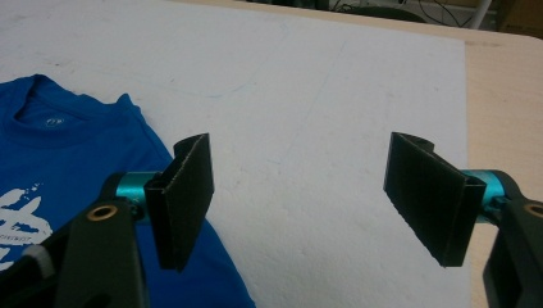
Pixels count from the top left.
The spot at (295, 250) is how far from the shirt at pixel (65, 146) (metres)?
Around 0.196 metres
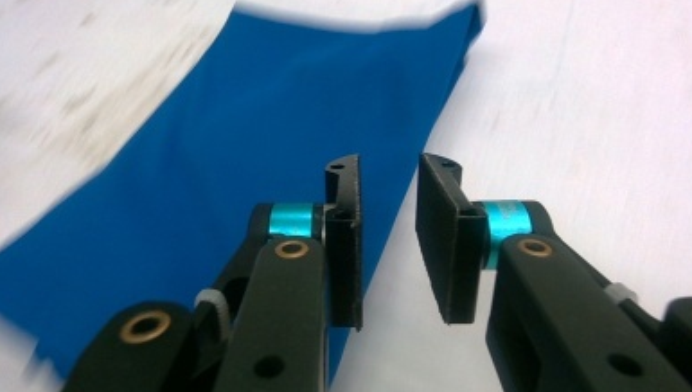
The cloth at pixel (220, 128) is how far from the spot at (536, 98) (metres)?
Around 0.166 metres
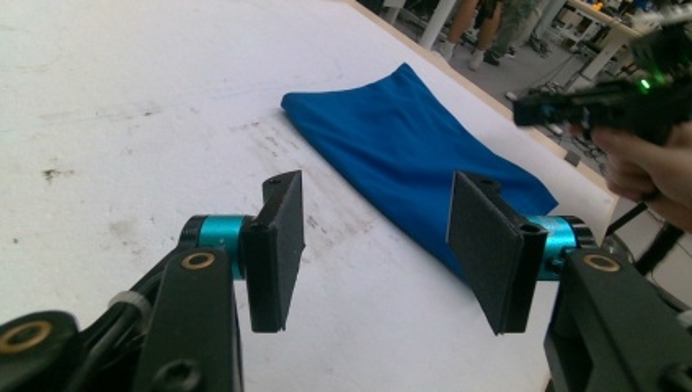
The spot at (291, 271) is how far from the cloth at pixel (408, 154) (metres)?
Around 0.253 metres
